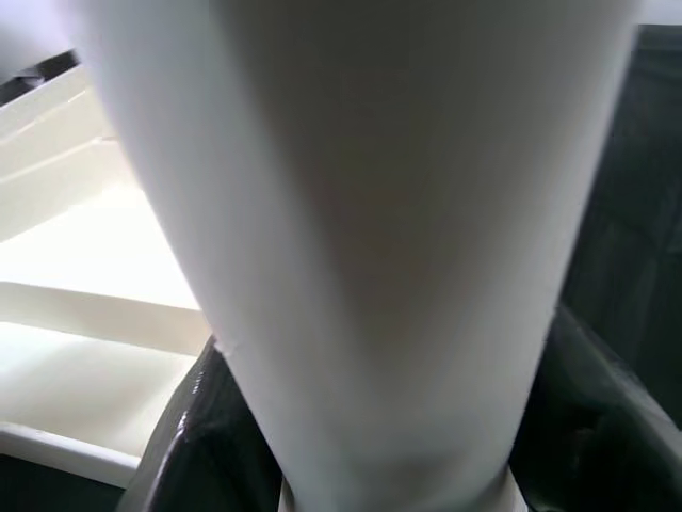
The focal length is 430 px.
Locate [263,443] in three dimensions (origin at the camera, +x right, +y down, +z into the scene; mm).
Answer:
(-11, 28, 62)

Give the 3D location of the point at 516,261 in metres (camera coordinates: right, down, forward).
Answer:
(0.022, 0.001, 0.053)

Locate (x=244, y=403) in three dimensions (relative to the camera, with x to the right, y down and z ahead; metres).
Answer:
(-0.013, 0.022, 0.060)

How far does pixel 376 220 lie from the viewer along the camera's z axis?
47 mm

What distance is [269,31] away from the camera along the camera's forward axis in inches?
1.52

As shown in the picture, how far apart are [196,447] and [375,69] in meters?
0.051

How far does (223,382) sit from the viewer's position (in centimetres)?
6.1

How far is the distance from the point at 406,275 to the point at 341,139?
0.018m

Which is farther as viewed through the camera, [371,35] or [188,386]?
[188,386]

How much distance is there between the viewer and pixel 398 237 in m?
0.048

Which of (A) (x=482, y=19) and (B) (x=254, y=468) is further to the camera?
(B) (x=254, y=468)

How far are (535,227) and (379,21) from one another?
1.19 inches

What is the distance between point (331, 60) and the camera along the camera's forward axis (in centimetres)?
4.0

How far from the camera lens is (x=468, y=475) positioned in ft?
0.193

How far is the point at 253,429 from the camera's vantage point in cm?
6.0

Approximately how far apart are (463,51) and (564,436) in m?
0.051

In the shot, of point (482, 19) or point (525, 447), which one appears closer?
point (482, 19)

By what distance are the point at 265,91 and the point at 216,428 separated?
0.043 m

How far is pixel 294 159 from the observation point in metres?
0.045

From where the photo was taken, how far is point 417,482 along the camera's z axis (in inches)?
2.26
